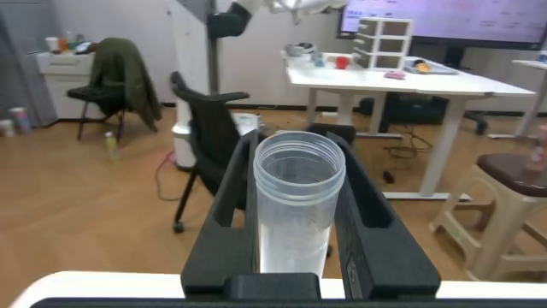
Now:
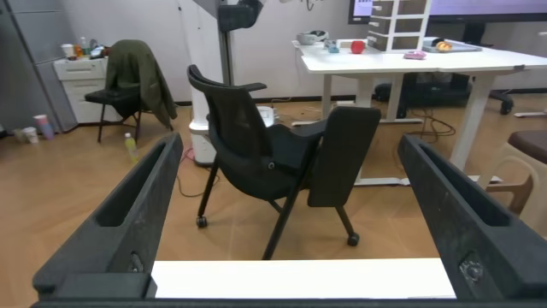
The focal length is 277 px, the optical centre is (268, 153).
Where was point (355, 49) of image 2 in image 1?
[339, 64]
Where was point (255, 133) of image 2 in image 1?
[233, 143]
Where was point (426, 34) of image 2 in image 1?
[409, 54]
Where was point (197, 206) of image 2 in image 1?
[174, 211]
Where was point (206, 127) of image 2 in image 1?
[189, 132]
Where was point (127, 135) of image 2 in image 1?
[108, 134]
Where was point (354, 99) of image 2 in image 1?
[338, 112]
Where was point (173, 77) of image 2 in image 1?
[159, 78]
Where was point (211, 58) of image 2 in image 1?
[198, 64]
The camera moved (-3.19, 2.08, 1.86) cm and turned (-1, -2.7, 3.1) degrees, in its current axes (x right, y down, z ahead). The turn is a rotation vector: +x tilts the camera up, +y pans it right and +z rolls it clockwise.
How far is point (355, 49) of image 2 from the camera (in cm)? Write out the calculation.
Same point in image 1: (339, 64)
Lens distortion: small
With the camera's turn undone = (339, 64) rotated by (1, 2.7, -3.1) degrees = (348, 53)
Parallax in x = 348 - 355 = -7 px, too small to triangulate
Depth by eye ~ 159.5 cm
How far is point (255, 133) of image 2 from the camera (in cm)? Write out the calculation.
Same point in image 1: (233, 143)
Lens distortion: small
With the camera's turn undone = (233, 143) rotated by (1, 2.7, -3.1) degrees = (246, 140)
Parallax in x = 246 - 255 = -9 px, too small to triangulate
Depth by eye ~ 79.6 cm
